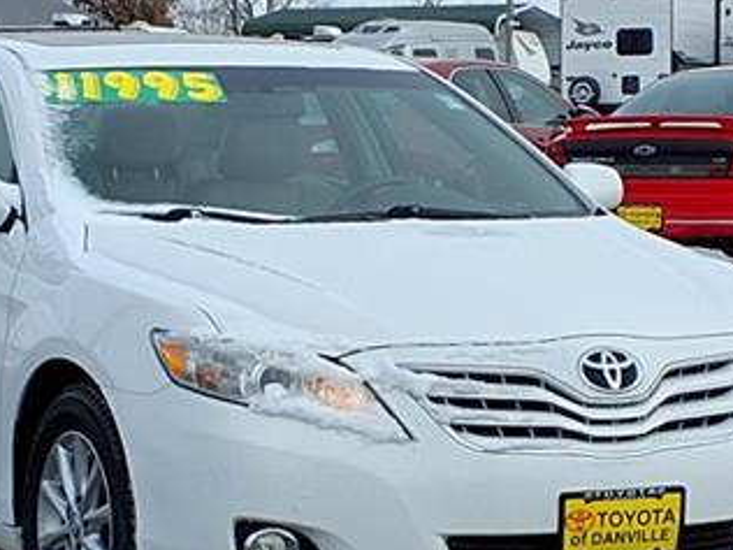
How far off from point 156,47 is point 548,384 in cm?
218

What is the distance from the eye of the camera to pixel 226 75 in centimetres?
676

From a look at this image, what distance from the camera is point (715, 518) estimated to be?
5.39 m

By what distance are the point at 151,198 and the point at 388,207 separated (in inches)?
24.9

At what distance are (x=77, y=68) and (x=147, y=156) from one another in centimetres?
45

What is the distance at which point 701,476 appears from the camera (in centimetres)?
533

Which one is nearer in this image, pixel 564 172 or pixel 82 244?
pixel 82 244

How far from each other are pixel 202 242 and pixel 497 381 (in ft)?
3.20

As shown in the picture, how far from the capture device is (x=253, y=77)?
679cm

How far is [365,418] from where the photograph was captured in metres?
5.16

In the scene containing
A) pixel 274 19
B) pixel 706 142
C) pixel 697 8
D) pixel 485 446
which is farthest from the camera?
pixel 274 19

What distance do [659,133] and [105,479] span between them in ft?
31.8

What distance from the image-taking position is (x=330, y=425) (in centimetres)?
517

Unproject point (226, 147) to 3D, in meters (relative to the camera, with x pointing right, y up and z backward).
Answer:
(-0.38, 0.35, -6.47)

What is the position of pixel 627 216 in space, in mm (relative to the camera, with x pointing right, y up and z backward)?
(1516, 337, -13945)

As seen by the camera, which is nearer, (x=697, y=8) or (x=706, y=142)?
(x=706, y=142)

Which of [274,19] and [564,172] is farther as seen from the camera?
[274,19]

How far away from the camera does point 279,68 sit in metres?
6.89

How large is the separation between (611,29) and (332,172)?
32.9 metres

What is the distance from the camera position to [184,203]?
6251mm

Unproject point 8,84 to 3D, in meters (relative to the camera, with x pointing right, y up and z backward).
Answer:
(-1.00, 0.53, -6.63)

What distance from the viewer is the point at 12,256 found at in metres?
6.11

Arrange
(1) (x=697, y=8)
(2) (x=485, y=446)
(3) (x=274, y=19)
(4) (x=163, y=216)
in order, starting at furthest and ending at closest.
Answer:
(3) (x=274, y=19)
(1) (x=697, y=8)
(4) (x=163, y=216)
(2) (x=485, y=446)
